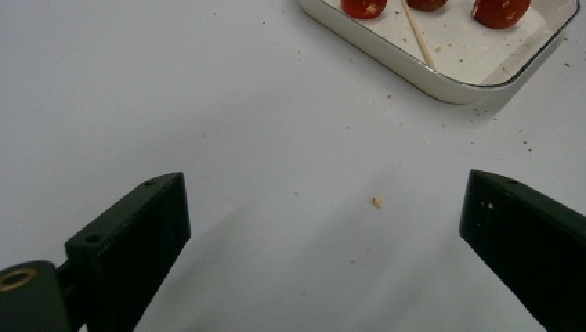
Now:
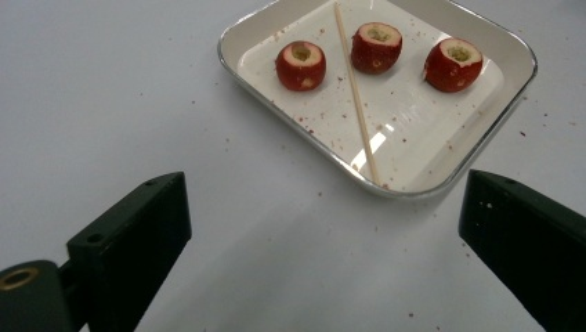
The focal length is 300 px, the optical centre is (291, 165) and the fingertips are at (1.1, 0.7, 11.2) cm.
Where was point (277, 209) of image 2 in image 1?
[351, 106]
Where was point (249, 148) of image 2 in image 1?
[320, 59]
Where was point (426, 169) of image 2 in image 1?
[483, 81]
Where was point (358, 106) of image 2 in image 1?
[416, 33]
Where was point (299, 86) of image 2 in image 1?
[363, 12]
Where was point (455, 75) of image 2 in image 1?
[506, 7]
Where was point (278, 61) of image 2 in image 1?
out of view
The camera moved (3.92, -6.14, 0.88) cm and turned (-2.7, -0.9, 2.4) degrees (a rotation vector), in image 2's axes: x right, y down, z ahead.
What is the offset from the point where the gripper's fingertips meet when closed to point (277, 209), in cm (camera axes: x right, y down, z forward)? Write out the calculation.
In image 1: (351, 106)
Lens distortion: small
Corrected for the turn = (351, 106) rotated by (2.7, 0.9, -2.4) degrees = (354, 88)
Parallax in y = 88 - 209 = -121 px
Pixels from centre = 88 - 165 = -77 px
Depth = (focal length × move down - pixels from centre × move ahead) / parallax = (300 × (-6.14) - (-77) × 0.88) / (-121) = (-1842 - (-67.76)) / (-121) = -1774.24 / (-121) = 14.7 cm
Right of the camera = (x - centre x) × depth / focal length = (277 - 291) × 14.7 / 300 = -0.7 cm
Down from the camera = (y - centre y) × depth / focal length = (209 - 165) × 14.7 / 300 = 2.2 cm
From the fingertips = (right, down, depth) - fingertips = (-0.7, 2.2, 14.7) - (1.1, 0.7, 11.2) = (-1.8, 1.5, 3.5) cm
Between the fingers? no
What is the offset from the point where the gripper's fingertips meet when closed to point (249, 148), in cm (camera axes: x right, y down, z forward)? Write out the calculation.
In image 1: (320, 59)
Lens distortion: small
Corrected for the turn = (320, 59) rotated by (2.7, 0.9, -2.4) degrees = (320, 41)
Parallax in y = 41 - 148 = -107 px
Pixels from centre = 41 - 165 = -124 px
Depth = (focal length × move down - pixels from centre × move ahead) / parallax = (300 × (-6.14) - (-124) × 0.88) / (-107) = (-1842 - (-109.12)) / (-107) = -1732.88 / (-107) = 16.2 cm
Right of the camera = (x - centre x) × depth / focal length = (249 - 291) × 16.2 / 300 = -2.3 cm
Down from the camera = (y - centre y) × depth / focal length = (148 - 165) × 16.2 / 300 = -0.9 cm
From the fingertips = (right, down, depth) - fingertips = (-2.3, -0.9, 16.2) - (1.1, 0.7, 11.2) = (-3.4, -1.6, 5.0) cm
Between the fingers? no
